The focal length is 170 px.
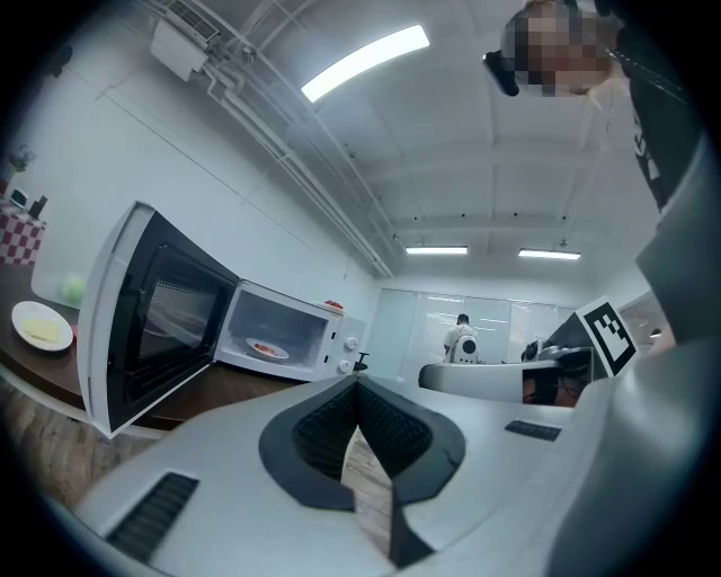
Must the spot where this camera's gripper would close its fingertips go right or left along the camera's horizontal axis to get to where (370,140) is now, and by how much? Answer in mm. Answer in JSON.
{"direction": "right", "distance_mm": 147}

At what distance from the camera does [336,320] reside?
1.783ft

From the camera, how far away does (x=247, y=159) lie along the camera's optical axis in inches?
70.43

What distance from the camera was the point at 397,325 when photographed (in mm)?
3957

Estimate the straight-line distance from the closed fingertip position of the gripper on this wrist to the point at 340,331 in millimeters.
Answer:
436

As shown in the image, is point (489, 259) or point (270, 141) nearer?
point (270, 141)

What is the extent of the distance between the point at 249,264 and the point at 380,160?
8.901 feet

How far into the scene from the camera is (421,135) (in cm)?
195.6

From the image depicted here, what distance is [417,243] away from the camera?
12.903 feet

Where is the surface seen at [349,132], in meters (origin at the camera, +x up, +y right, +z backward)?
(2.497, -0.172, -2.172)

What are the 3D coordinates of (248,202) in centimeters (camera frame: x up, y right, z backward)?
(117.6, -154.4, -195.5)

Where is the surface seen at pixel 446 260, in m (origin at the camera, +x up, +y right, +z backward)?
(0.680, 2.204, -4.054)

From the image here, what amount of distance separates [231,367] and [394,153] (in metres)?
3.29

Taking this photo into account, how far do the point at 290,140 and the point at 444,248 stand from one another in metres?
3.16

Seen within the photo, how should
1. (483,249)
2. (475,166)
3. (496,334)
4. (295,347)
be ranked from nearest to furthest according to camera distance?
(295,347), (475,166), (496,334), (483,249)

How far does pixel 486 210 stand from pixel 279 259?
152.83 inches

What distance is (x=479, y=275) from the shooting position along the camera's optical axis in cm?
354.4

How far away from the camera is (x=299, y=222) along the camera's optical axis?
8.827 ft

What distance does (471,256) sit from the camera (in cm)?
379.6

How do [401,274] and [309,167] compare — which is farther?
[401,274]

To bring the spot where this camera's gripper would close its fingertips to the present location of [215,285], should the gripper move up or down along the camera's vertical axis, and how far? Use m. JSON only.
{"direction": "up", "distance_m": 0.057}

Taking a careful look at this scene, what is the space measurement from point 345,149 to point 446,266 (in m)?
3.43

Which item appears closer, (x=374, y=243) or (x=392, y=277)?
(x=374, y=243)

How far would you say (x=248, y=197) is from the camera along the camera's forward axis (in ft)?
6.36

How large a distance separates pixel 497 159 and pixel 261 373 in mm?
3531

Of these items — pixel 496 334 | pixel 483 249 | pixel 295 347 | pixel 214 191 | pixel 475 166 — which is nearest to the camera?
pixel 295 347

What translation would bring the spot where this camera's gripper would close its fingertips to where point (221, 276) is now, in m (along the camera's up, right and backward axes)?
(0.075, -0.290, -0.179)
